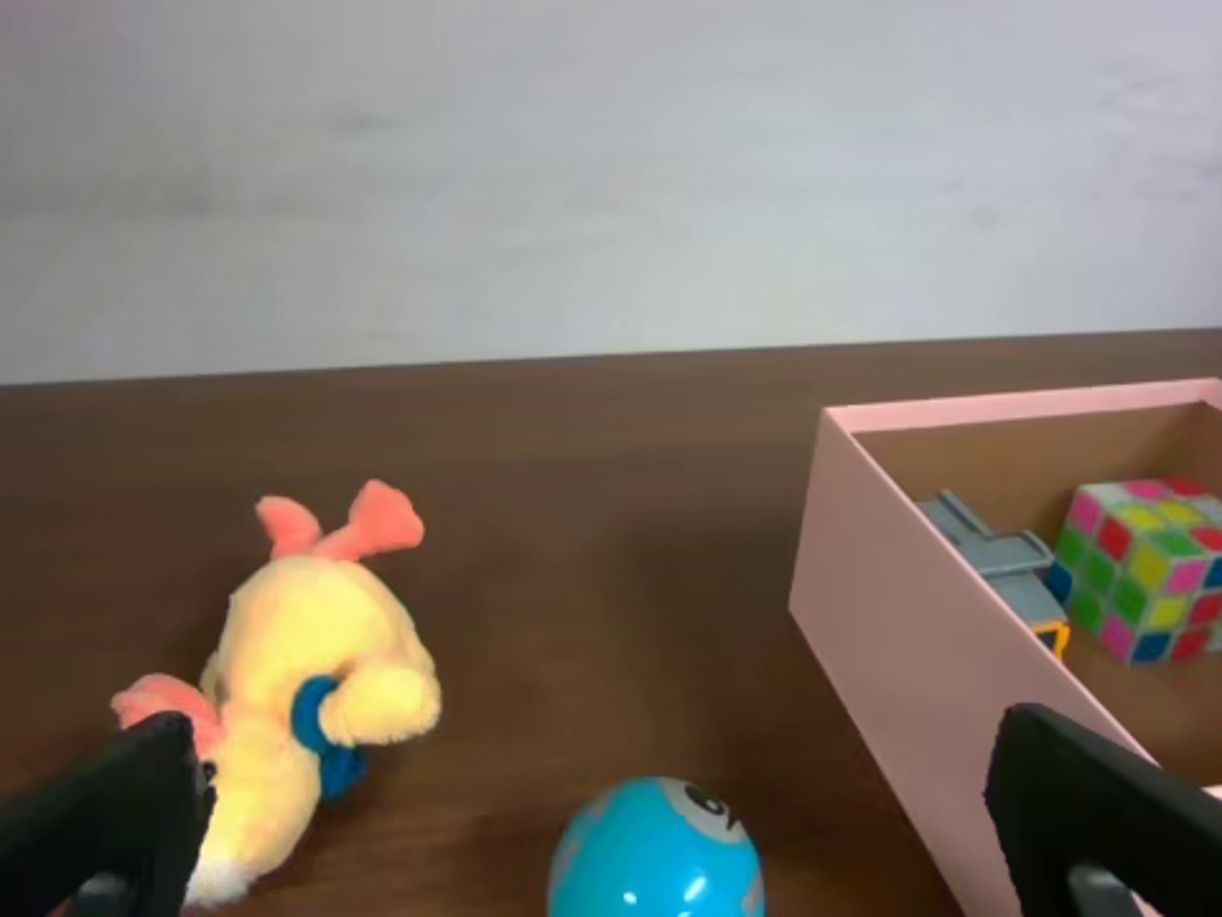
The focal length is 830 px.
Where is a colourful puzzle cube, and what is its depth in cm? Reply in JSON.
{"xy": [1167, 569], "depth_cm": 32.8}
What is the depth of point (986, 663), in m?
0.238
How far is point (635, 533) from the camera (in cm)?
43.2
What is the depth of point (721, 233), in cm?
60.4
